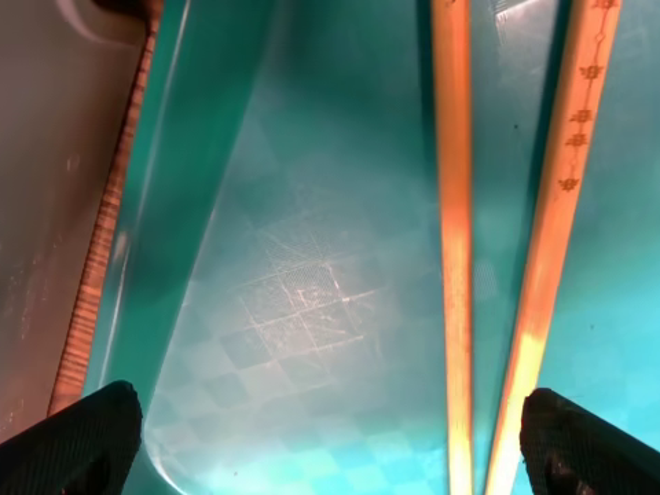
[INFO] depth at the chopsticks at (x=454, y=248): 104mm
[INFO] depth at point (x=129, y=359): 116mm
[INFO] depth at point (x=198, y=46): 83mm
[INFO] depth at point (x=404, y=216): 103mm
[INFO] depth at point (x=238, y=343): 123mm
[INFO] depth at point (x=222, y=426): 139mm
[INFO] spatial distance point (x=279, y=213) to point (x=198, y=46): 39mm
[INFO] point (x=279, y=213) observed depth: 105mm
